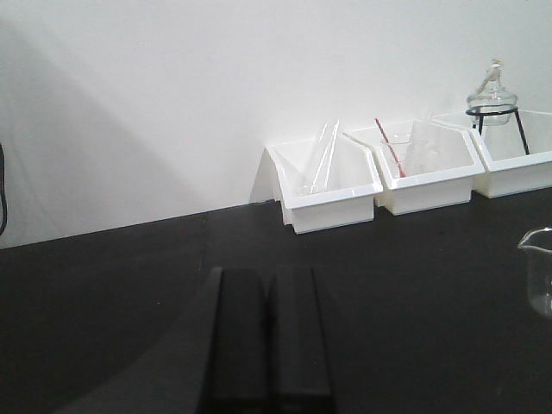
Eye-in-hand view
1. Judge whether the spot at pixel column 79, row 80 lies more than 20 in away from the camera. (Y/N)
Y
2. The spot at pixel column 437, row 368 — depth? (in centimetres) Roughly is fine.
It's roughly 37 cm from the lens.
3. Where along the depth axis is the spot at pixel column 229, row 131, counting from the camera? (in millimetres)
It's 840 mm away.
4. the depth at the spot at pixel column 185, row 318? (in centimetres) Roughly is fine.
Approximately 9 cm.
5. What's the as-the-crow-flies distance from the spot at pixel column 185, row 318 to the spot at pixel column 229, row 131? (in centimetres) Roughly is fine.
That's roughly 76 cm.
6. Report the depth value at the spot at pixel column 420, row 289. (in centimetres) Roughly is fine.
The depth is 49 cm.
